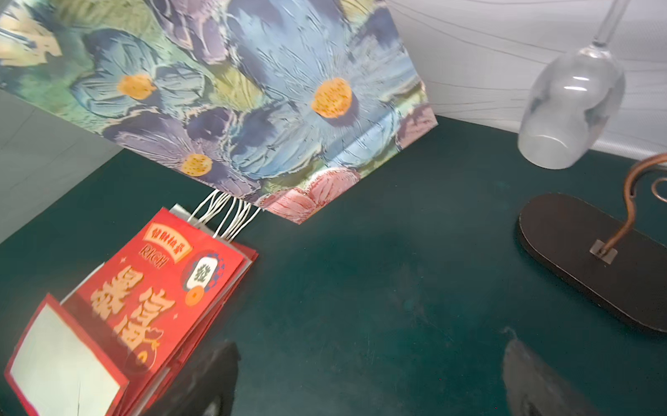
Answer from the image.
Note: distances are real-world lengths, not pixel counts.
- What is the direct line distance between the spot at pixel (280, 292) and the spot at pixel (366, 208)? Spell it out.
- Nineteen centimetres.
- Tell me how far into the scene the spot at pixel (301, 188) sits, measured from the camera. Spell it out.
- Thirty-two centimetres.
- Work out whether the spot at pixel (77, 179) or the spot at pixel (243, 317) is the more distant one.
- The spot at pixel (77, 179).
